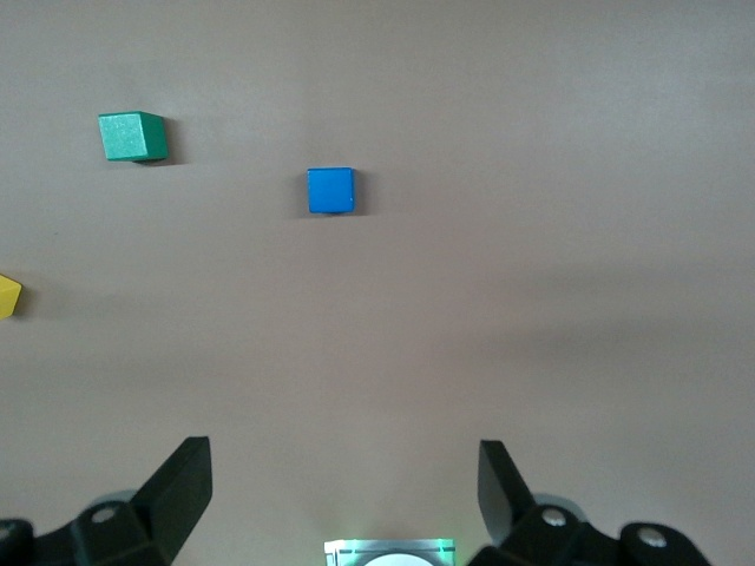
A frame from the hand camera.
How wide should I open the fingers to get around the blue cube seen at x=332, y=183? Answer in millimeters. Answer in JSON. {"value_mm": 51}
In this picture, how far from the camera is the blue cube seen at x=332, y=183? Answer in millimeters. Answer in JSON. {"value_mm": 506}
